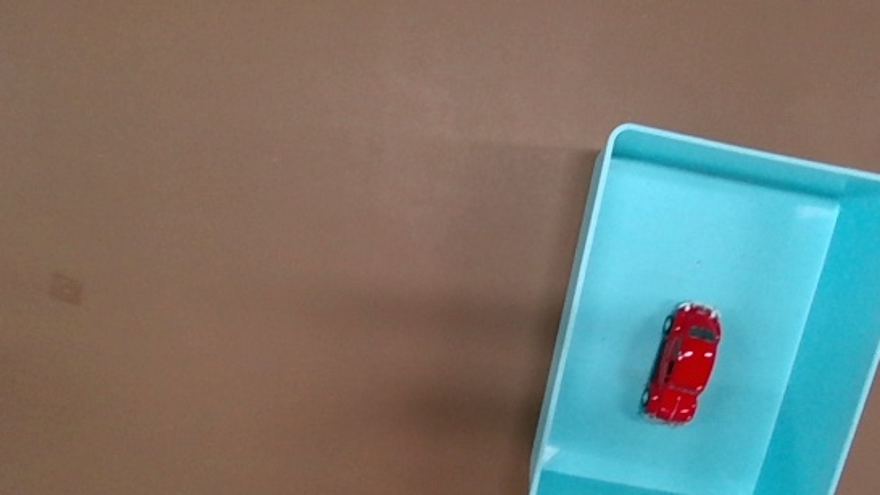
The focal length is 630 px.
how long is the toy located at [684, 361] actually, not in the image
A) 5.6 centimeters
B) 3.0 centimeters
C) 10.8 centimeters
C
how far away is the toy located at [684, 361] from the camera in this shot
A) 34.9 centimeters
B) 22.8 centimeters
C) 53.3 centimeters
C
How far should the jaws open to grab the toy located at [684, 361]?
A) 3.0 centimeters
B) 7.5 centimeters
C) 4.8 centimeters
C
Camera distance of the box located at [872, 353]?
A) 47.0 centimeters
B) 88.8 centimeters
A
